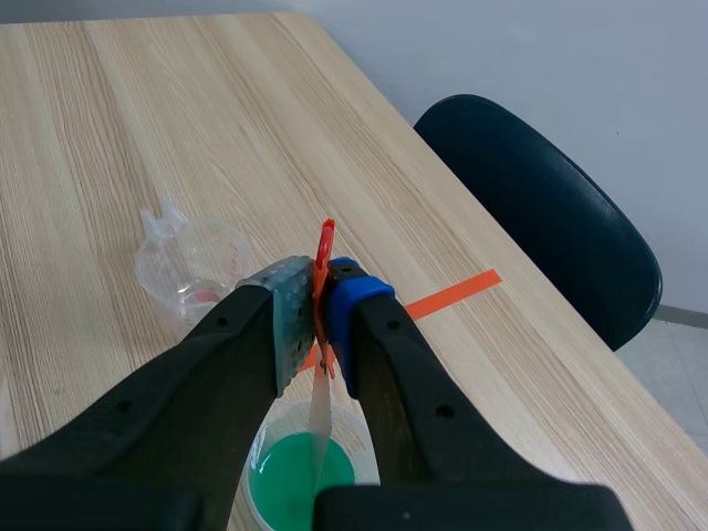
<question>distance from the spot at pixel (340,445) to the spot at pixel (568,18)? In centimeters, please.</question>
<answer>85.0 cm</answer>
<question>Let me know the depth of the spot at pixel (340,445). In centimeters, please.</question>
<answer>37.1 cm</answer>
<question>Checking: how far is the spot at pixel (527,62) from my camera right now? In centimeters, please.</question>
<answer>86.7 cm</answer>
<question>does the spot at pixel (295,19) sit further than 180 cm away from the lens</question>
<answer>nope</answer>
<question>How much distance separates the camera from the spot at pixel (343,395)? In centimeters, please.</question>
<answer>40.5 cm</answer>
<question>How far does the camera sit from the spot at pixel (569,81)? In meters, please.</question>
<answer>0.886 m</answer>
